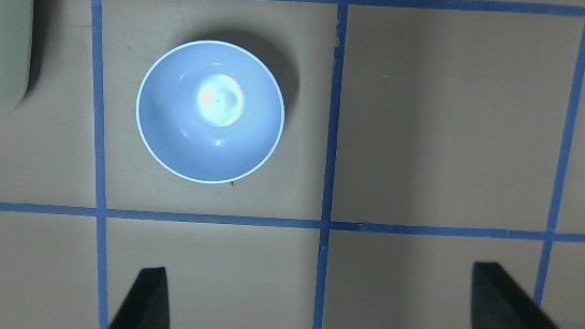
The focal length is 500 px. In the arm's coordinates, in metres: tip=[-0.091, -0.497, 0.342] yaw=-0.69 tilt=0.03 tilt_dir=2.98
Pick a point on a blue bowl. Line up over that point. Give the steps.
Blue bowl: at (208, 100)
Where the gripper would land: (300, 111)
Gap right in the image ≈ -0.090 m
Gap up in the image ≈ 0.014 m
Image right, in the arm's axes = (cos(yaw), sin(yaw)) = (cos(-0.69), sin(-0.69)) = (0.771, -0.637)
Image up, in the arm's axes = (-sin(yaw), cos(yaw)) = (0.637, 0.771)
Move = gap right × image right + gap up × image up = -0.090 × (0.771, -0.637) + 0.014 × (0.637, 0.771) = (-0.060, 0.068) m
Goal = tip + move = (-0.091, -0.497) + (-0.060, 0.068) = (-0.151, -0.429) m
Length of the move = √((-0.060)² + 0.068²) = 0.091 m
Already lined up (within 0.02 m)? 0.091 ≥ 0.02, so no
